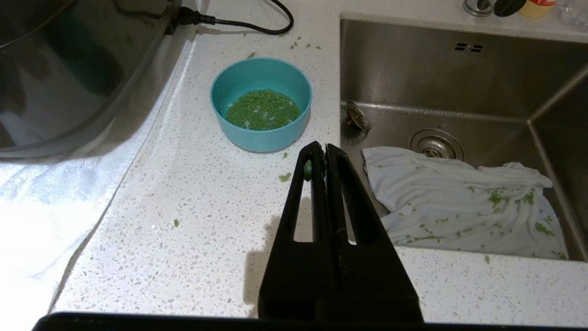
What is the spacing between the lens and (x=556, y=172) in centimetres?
55.0

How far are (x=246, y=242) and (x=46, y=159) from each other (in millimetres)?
221

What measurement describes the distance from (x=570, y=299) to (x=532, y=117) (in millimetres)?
475

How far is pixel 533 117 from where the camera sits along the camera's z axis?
0.597 meters

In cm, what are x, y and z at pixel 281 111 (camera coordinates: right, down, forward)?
(-1.6, -6.4, 34.1)

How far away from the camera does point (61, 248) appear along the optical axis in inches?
10.34

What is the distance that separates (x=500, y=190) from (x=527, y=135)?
17.1cm

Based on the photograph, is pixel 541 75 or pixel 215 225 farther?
pixel 541 75

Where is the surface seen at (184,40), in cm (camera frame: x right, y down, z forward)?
(-15.2, -17.3, 40.2)

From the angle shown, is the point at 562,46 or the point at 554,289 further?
the point at 562,46

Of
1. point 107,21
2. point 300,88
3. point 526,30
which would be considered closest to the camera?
point 107,21

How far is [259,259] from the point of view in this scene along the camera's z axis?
266 millimetres

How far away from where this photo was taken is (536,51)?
496 mm

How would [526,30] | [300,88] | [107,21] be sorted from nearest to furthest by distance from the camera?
[107,21] < [300,88] < [526,30]

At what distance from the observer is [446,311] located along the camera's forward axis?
0.807ft

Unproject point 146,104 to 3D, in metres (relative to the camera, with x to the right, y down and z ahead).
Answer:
(-0.176, -0.074, 0.345)

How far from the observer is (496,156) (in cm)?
56.9

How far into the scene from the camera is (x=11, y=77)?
196mm

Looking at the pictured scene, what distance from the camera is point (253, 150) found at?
0.307 m

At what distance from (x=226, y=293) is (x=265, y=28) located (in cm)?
36.0

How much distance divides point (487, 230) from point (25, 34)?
60.3 cm

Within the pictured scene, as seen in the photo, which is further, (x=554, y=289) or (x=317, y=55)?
(x=317, y=55)

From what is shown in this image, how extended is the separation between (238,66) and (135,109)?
130 millimetres
